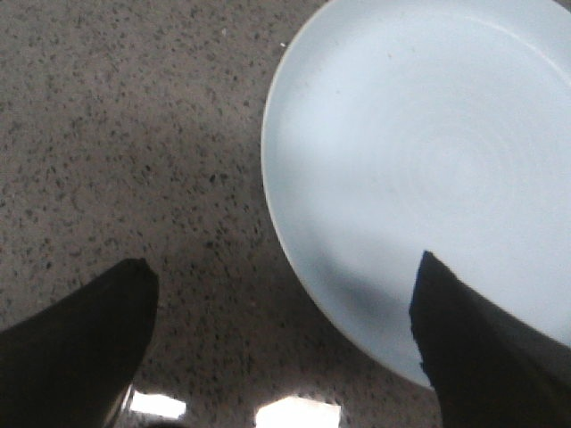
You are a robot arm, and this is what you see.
Input: What's the distance to point (520, 191) from the camera position? Round it.
Output: Approx. 21 centimeters.
Input: Tell me the distance between the camera and point (226, 213). Round it.
Output: Approx. 19 centimeters.
Input: Quick one: depth of point (276, 410)? Round it.
Output: Approx. 18 centimeters.
Input: Give me the range from the camera to point (36, 235). Round it.
Output: Approx. 18 centimeters.
Input: Depth estimate for point (230, 90), please. Round it.
Output: Approx. 21 centimeters.
Input: Give the 3D distance separating point (520, 191) and point (357, 152). Round it.
Output: Approx. 8 centimeters.
